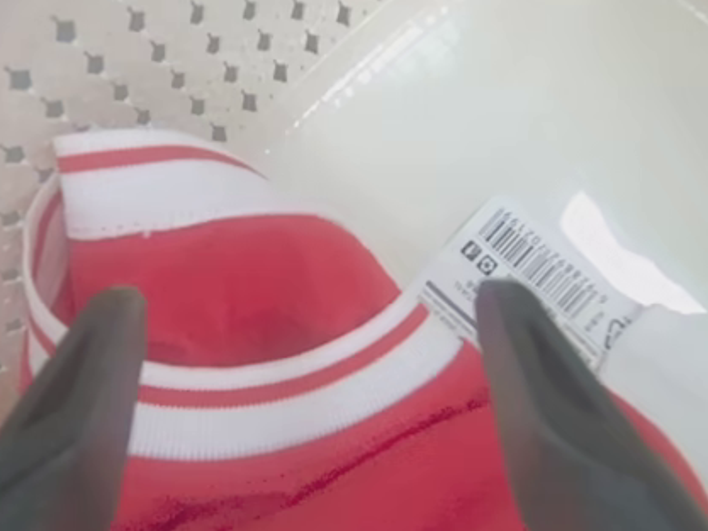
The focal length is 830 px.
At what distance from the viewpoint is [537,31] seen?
0.841 ft

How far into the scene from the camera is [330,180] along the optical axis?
0.25 m

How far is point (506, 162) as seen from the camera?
254mm

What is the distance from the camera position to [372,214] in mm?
250

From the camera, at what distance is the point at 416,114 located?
255 millimetres

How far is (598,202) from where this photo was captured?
25.2 centimetres

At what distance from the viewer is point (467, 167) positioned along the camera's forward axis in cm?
25.4

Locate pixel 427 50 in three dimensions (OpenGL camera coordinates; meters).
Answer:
(0.023, 0.067, -0.256)

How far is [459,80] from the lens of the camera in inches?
10.08

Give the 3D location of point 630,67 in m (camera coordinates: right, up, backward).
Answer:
(0.084, 0.060, -0.249)
